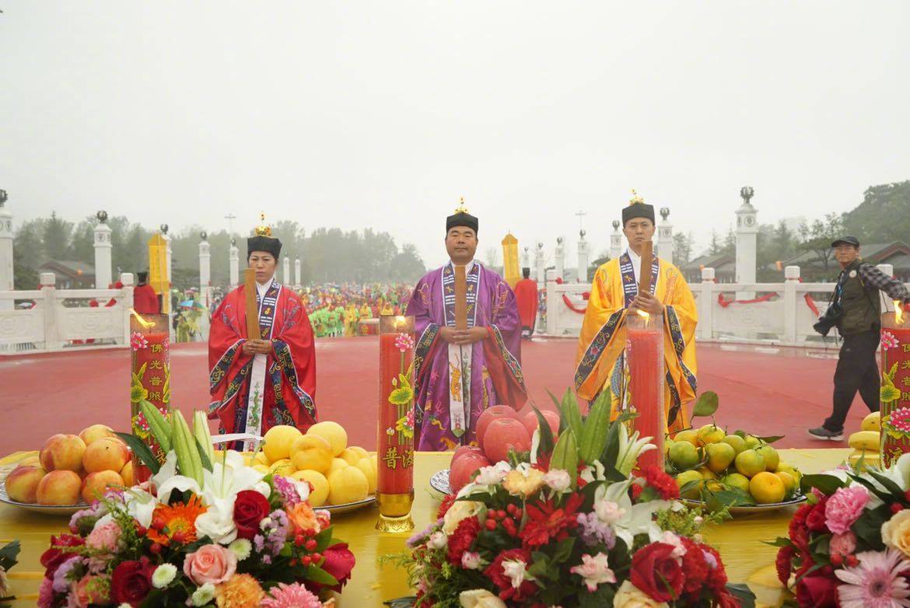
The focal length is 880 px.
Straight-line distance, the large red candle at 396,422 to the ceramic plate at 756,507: 2.5 ft.
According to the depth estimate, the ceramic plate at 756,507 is 6.0 ft from the camera.
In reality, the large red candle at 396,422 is 0.2 ft wide.
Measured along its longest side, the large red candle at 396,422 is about 1.4 ft.
